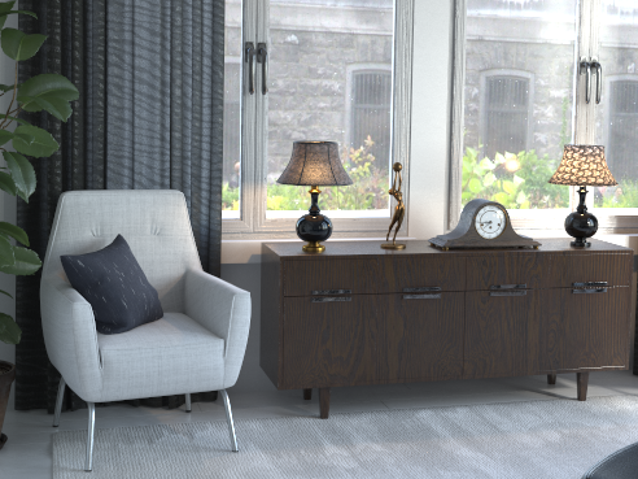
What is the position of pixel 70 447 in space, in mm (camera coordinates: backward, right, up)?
(-3923, -807, -679)

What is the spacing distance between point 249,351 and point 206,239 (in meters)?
0.51

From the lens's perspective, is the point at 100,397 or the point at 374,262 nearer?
the point at 100,397

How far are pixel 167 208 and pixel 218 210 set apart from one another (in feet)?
0.78

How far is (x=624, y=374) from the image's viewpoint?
16.1 ft

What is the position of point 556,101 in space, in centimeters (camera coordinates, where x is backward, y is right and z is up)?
(-480, 101, 58)

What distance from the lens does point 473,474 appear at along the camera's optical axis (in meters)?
3.61

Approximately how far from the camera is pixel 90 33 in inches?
167

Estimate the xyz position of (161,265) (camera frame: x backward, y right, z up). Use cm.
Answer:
(-421, -56, -9)

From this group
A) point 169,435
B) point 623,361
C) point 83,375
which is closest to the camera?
point 83,375

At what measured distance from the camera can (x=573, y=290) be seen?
4352 mm

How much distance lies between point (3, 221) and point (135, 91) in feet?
2.26

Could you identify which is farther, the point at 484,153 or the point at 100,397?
the point at 484,153

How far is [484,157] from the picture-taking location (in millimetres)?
4754

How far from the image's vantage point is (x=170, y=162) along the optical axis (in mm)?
4274

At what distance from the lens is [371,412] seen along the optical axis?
170 inches

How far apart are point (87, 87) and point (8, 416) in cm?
121

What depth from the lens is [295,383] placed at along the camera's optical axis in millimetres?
4159

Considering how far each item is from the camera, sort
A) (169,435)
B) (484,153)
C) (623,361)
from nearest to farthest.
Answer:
1. (169,435)
2. (623,361)
3. (484,153)

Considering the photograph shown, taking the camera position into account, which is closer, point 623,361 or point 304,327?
point 304,327

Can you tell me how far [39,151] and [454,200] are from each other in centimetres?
179

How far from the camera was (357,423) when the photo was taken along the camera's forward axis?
4.18 metres

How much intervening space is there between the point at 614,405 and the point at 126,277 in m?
1.92
